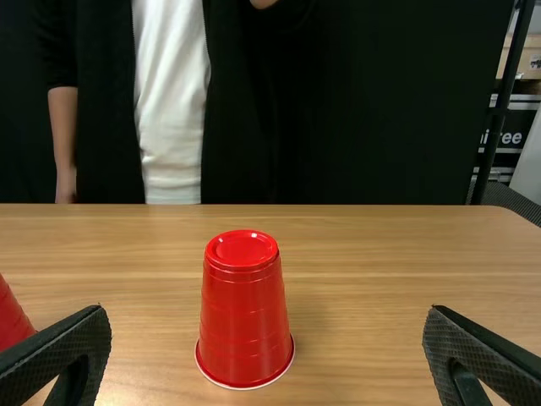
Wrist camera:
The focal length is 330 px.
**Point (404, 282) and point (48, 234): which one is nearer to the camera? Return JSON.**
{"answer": "point (404, 282)"}

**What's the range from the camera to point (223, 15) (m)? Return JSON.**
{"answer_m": 0.549}

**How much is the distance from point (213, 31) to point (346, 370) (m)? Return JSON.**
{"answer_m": 0.541}

